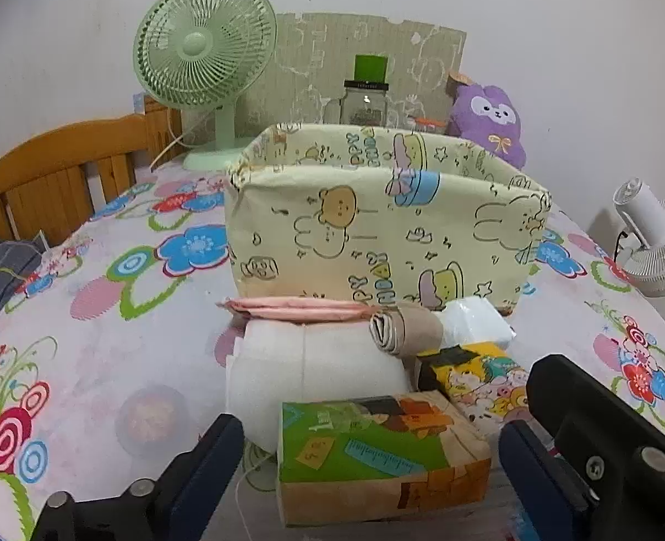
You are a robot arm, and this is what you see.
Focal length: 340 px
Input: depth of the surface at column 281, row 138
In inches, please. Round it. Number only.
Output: 11
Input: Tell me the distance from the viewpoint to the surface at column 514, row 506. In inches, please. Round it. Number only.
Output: 4
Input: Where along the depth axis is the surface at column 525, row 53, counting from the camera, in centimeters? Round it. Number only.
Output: 51
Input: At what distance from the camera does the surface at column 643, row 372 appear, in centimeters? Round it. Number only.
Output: 17
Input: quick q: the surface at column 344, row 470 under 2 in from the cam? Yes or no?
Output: no
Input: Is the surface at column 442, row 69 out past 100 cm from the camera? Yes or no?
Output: no
